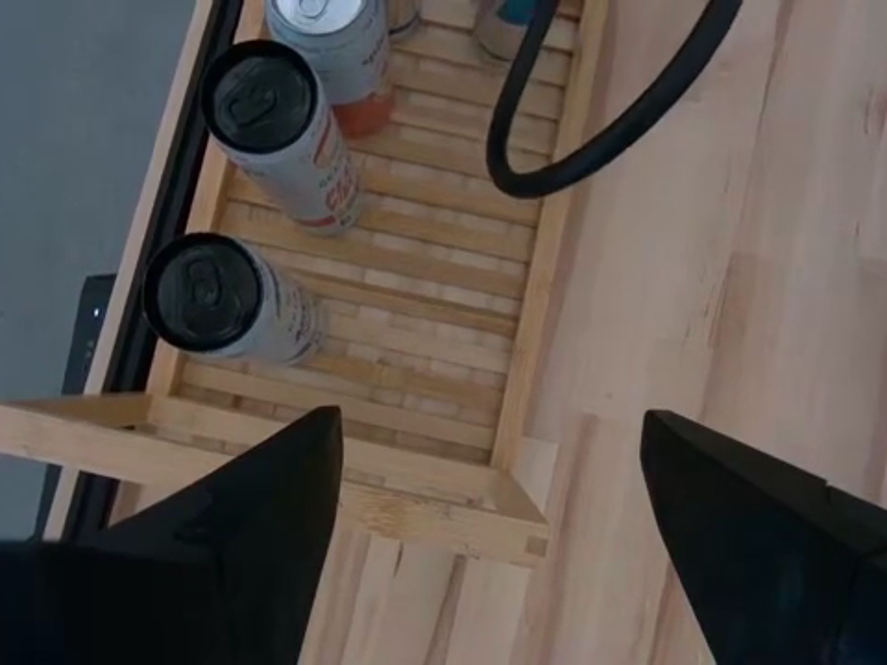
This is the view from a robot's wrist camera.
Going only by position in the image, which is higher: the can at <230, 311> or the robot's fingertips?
the can at <230, 311>
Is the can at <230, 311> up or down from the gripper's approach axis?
down
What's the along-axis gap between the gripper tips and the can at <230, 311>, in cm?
16 cm
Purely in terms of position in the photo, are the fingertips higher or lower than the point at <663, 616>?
higher
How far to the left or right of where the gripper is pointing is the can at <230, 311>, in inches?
4 in to the left
